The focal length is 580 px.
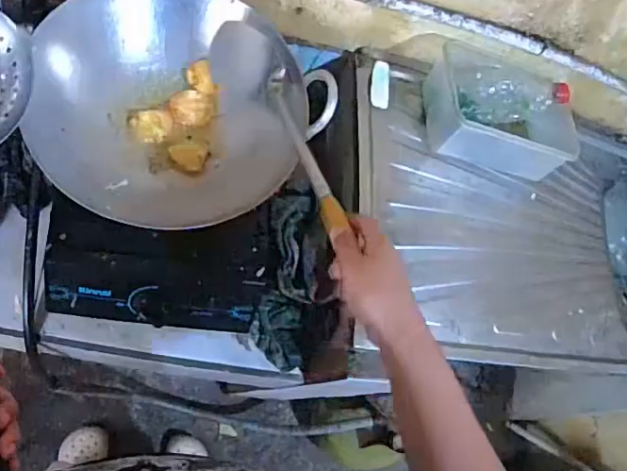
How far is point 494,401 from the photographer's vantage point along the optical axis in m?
1.733

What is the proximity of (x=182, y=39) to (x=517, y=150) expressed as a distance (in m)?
0.534

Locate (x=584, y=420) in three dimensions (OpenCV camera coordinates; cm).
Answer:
(84.7, 53.0, 155.3)

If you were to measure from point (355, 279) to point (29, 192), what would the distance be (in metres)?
0.488

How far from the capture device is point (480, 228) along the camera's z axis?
84.9cm

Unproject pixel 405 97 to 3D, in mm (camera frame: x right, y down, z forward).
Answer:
(146, -205, 856)

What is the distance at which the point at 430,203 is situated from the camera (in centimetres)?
83.0

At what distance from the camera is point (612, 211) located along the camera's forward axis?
951 mm

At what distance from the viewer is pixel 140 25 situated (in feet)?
2.128

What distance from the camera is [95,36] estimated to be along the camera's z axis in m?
0.623

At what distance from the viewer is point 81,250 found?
0.670m

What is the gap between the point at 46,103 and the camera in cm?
60.3

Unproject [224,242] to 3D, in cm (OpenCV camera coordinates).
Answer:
(-11.4, 0.9, 73.7)

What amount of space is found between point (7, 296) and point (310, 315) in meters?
0.429

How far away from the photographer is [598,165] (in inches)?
38.11
